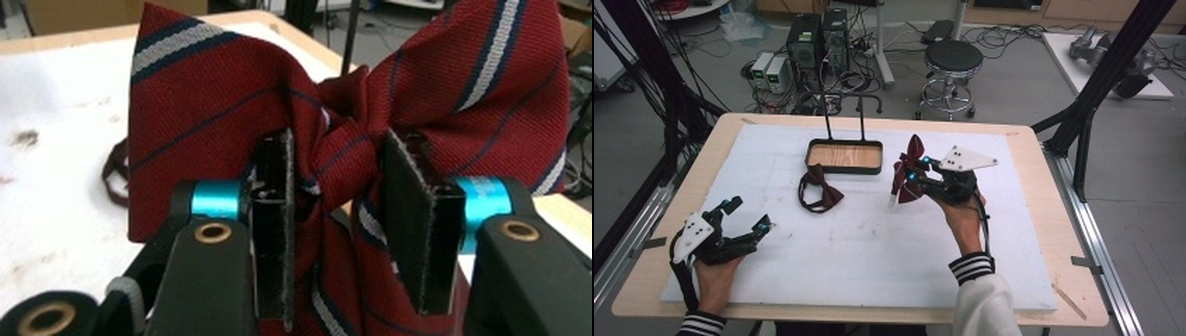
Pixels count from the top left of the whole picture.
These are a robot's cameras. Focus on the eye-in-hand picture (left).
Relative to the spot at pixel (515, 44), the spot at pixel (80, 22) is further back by 1665 mm.
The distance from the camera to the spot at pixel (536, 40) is 89 mm.
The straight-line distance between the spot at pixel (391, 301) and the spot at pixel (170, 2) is 2065 mm.
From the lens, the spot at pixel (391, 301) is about 96 mm away.
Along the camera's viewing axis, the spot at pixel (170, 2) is 1913 mm out.
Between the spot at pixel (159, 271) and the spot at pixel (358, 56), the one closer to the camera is the spot at pixel (159, 271).
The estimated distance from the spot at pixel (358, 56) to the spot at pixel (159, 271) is 2216 mm.
